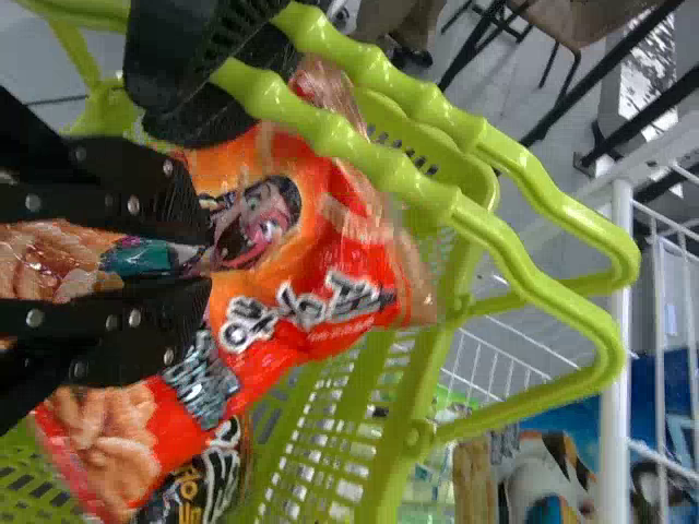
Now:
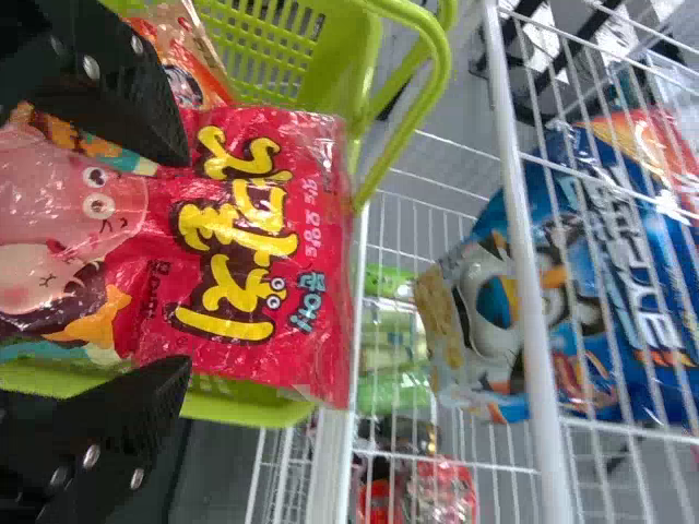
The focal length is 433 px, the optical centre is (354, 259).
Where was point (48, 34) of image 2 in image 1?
moved
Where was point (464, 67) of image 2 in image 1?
[567, 159]
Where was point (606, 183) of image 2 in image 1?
out of view
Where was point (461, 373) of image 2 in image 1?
out of view
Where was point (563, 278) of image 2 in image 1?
out of view
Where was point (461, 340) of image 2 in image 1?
out of view
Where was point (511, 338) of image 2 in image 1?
out of view
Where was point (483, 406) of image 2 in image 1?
out of view
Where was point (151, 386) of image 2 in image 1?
on the gripper
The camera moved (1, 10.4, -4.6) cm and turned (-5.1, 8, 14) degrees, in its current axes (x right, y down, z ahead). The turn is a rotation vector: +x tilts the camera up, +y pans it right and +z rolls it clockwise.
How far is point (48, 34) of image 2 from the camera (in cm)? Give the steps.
Same point in image 1: it moved, so can't triangulate
Estimated depth ≈ 9.4 cm
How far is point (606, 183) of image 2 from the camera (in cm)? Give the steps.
Same point in image 1: out of view, so can't triangulate
Estimated depth ≈ 36.2 cm
